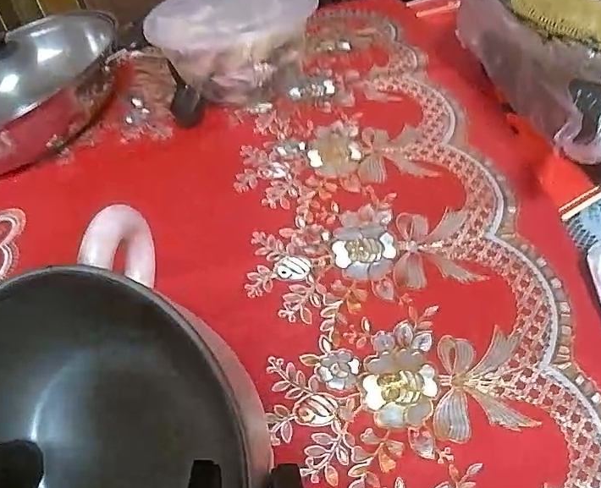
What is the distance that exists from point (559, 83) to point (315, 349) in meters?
0.27

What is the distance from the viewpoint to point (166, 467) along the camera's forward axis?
0.451ft

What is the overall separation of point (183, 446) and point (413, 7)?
2.133ft

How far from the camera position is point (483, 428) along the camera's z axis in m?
0.28

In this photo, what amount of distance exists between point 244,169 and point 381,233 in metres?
0.13

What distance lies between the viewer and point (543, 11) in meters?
0.47

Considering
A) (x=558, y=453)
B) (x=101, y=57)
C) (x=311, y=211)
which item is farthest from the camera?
(x=101, y=57)

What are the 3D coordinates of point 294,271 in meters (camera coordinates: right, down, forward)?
(-0.004, 0.019, 0.362)

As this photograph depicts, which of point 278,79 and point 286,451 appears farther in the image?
point 278,79

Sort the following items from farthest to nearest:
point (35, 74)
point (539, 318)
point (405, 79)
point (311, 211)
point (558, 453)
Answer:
point (35, 74), point (405, 79), point (311, 211), point (539, 318), point (558, 453)

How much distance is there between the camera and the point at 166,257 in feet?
1.25

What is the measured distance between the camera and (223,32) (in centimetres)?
43.6

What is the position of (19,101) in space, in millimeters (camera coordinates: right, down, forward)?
(-330, -187, 552)

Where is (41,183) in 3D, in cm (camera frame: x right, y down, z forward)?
(-25.0, -6.7, 46.7)

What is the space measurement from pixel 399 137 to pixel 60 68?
1.294 feet

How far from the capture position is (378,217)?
0.39 m

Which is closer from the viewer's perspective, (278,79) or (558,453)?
(558,453)

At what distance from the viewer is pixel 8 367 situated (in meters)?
0.14

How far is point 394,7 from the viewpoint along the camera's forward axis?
2.074ft

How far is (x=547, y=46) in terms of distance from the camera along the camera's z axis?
1.169 feet

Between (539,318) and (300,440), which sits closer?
(300,440)

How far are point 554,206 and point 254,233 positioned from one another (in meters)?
0.24

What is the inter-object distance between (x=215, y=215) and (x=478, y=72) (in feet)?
1.06
